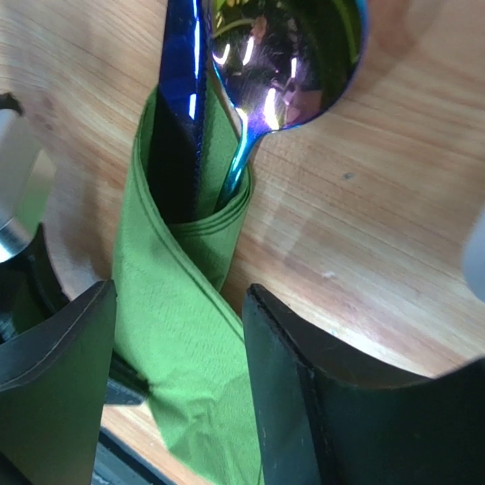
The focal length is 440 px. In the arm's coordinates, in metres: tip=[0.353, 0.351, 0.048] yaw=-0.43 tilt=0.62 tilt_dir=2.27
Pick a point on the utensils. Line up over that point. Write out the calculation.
Utensils: at (186, 102)
Going straight down, the gripper lands at: (197, 269)
Offset right in the picture ≈ -0.009 m
Offset up in the picture ≈ 0.058 m
Picture right, in the arm's axes = (cos(yaw), sin(yaw)) = (cos(-0.43), sin(-0.43)) = (0.909, -0.417)
Picture up, in the arm's axes = (-sin(yaw), cos(yaw)) = (0.417, 0.909)
Move = offset right × picture right + offset up × picture up = -0.009 × (0.909, -0.417) + 0.058 × (0.417, 0.909) = (0.016, 0.056) m
Target = tip + move = (0.353, 0.351) + (0.016, 0.056) = (0.369, 0.407) m
Length of the move = √(0.016² + 0.056²) = 0.058 m
Lined up before moving (within 0.02 m)? 0.058 ≥ 0.02, so no
